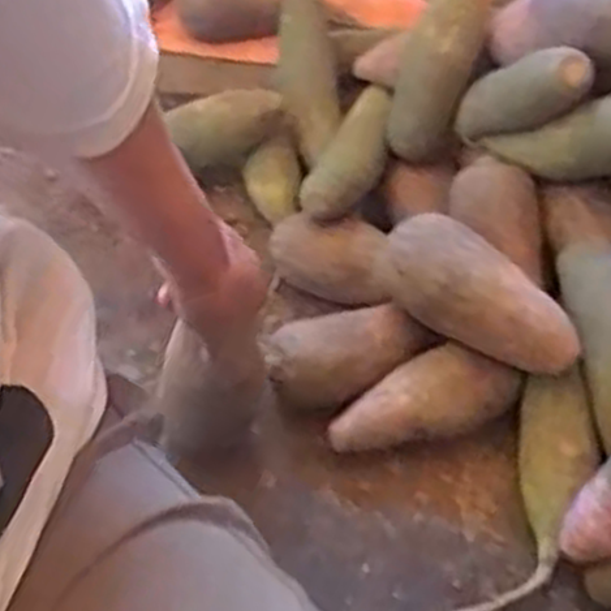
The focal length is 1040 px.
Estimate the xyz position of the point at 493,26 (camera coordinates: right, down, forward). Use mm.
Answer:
(153, -228, 865)

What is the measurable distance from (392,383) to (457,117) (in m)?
0.246

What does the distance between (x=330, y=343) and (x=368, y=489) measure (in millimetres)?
120

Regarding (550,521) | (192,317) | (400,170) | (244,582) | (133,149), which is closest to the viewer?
(244,582)

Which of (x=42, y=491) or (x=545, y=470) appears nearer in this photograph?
(x=42, y=491)

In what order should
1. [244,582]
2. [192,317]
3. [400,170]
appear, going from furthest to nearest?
[400,170]
[192,317]
[244,582]

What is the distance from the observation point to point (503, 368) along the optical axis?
2.678 feet

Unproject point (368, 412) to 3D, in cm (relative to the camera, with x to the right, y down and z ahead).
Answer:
(4.9, 8.4, 81.7)

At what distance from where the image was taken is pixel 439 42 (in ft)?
2.812

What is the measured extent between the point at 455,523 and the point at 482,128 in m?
0.327

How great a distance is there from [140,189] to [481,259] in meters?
0.333

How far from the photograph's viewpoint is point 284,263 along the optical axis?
0.897 metres

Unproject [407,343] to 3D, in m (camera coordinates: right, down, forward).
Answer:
(0.081, 0.031, 0.833)

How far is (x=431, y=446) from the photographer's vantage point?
2.732 feet

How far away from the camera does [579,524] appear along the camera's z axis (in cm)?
74.1

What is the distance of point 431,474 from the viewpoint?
82.8 centimetres

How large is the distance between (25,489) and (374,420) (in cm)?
48.1

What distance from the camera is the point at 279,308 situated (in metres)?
0.907

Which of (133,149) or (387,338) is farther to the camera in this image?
(387,338)

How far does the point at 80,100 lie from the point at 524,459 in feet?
1.851

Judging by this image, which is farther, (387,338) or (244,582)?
(387,338)

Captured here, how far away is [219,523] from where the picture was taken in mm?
401

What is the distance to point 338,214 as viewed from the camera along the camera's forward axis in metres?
0.899
